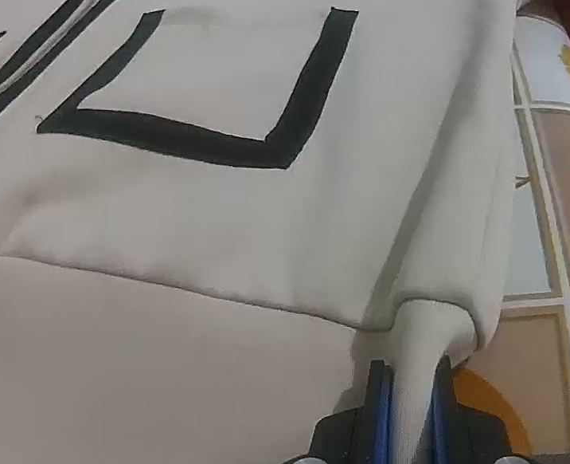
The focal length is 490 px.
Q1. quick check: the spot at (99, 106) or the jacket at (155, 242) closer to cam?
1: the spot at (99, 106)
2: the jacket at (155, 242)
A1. 2

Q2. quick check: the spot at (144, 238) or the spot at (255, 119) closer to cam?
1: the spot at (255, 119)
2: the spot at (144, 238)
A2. 2

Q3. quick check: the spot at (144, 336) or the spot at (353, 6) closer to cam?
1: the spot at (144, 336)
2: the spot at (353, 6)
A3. 1

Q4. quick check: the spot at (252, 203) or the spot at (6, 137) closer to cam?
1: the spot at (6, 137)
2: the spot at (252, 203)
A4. 2

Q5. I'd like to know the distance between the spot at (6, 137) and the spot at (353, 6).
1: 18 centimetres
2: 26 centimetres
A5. 1

